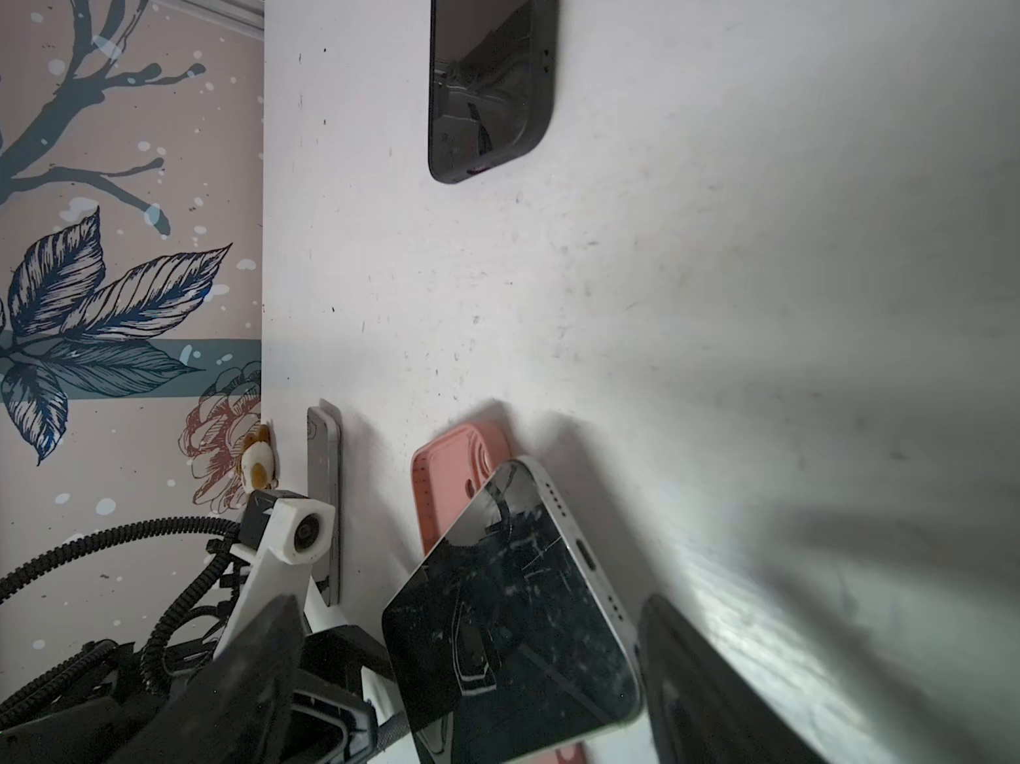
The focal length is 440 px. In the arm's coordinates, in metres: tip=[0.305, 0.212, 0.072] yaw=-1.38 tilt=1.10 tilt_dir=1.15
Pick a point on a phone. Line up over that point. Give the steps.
Phone: at (508, 625)
Spot straight below the gripper: (611, 570)
Offset right in the image ≈ -0.038 m
Offset up in the image ≈ -0.026 m
Image right, in the arm's axes = (cos(yaw), sin(yaw)) = (cos(-1.38), sin(-1.38)) = (0.190, -0.982)
Image up, in the arm's axes = (-sin(yaw), cos(yaw)) = (0.982, 0.190)
Move = offset right × image right + offset up × image up = -0.038 × (0.190, -0.982) + (-0.026) × (0.982, 0.190) = (-0.033, 0.032) m
Goal = tip + move = (0.305, 0.212) + (-0.033, 0.032) = (0.272, 0.244) m
Distance to move = √((-0.033)² + 0.032²) = 0.046 m
Lined up before the move (within 0.02 m)? 0.046 ≥ 0.02, so no
